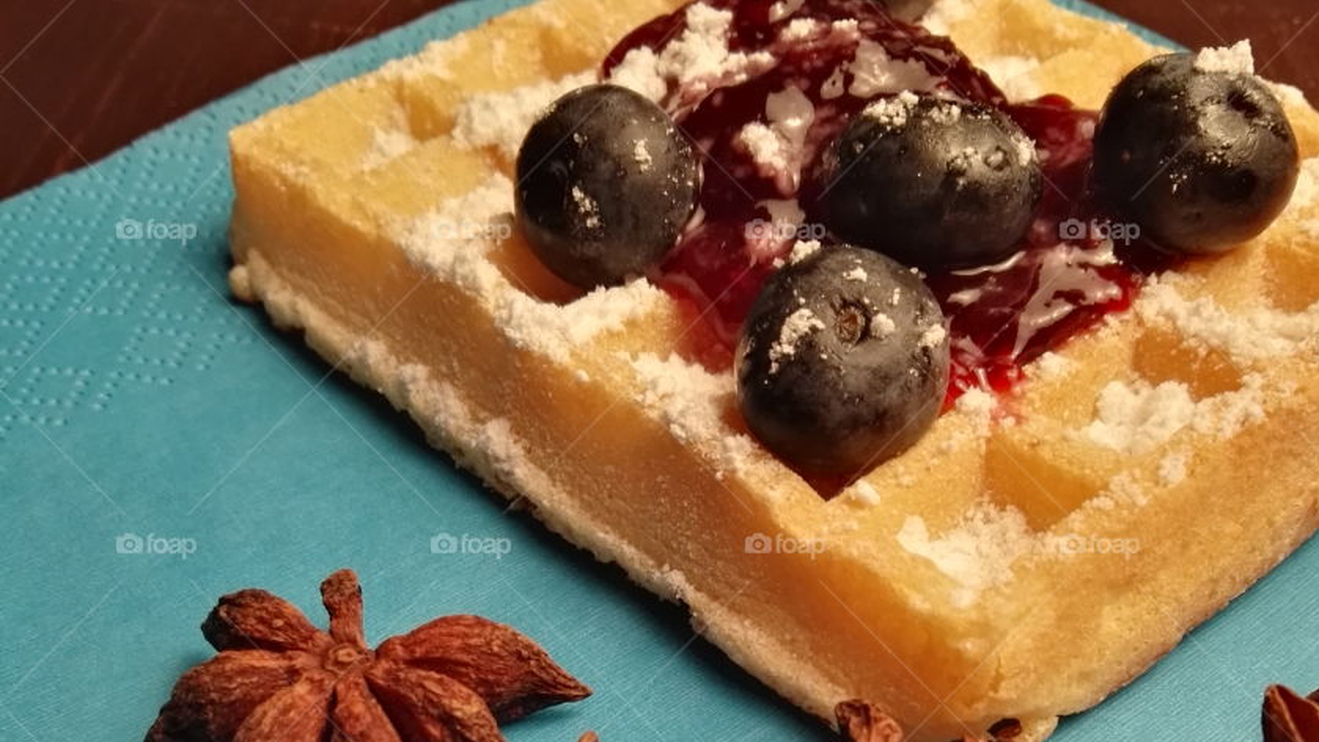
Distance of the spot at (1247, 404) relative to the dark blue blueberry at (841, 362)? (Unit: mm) 28 mm
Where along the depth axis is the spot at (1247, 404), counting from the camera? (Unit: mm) 185 mm
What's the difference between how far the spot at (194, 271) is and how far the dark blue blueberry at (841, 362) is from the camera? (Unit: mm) 42 mm
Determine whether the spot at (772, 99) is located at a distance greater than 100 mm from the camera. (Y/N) Y
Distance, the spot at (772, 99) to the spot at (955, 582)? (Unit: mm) 42 mm
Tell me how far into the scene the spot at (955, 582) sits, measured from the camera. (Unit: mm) 178 mm
